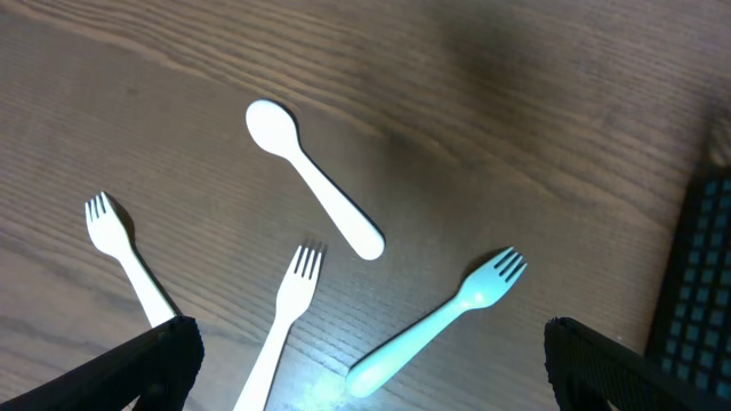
Camera view: the loose spoon at 338,208 left or right of the gripper?
=> The answer is left.
How far is the blue fork at 440,325 displaced sideways from the gripper fingers?
=> Probably 0.053 m right.
